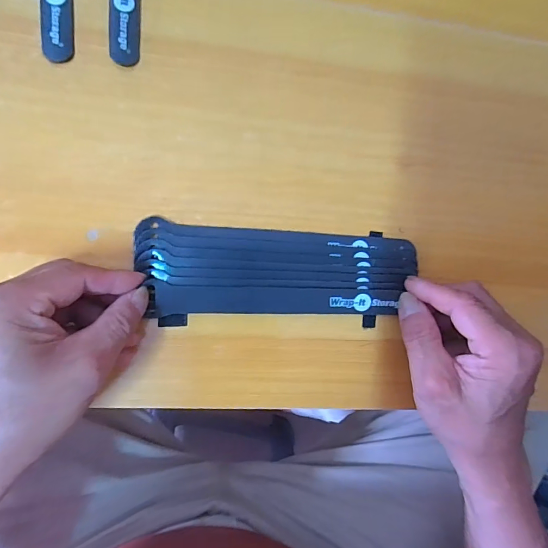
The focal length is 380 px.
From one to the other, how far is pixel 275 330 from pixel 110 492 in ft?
0.699

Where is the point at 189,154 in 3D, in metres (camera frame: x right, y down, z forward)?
(-0.059, -0.084, 0.267)

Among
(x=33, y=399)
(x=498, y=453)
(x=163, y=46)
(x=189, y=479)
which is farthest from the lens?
(x=189, y=479)

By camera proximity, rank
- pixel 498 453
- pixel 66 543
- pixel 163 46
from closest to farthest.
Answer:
pixel 498 453 < pixel 163 46 < pixel 66 543

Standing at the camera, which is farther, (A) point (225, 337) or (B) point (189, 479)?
(B) point (189, 479)

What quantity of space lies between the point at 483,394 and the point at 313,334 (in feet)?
0.369

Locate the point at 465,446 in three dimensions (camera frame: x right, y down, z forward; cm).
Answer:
(11.9, 10.7, 23.8)

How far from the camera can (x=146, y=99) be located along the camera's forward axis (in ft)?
0.863

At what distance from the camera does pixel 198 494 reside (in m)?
0.359

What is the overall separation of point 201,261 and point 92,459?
0.206 meters

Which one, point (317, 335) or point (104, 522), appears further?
point (104, 522)

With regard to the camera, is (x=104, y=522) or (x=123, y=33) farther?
(x=104, y=522)

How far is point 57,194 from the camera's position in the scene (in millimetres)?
254

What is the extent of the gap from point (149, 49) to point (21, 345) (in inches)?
8.21

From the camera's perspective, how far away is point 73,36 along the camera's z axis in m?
0.255

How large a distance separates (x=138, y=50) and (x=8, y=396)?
22.8 cm

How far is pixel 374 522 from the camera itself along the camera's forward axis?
0.367 metres

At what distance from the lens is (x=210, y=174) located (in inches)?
10.61

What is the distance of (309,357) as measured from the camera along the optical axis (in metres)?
0.280

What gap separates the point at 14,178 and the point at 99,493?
0.859 ft

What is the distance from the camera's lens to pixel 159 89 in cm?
26.5

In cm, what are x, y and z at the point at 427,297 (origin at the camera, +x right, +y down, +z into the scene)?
(10.3, 1.6, 25.8)

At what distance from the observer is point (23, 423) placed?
0.182 metres
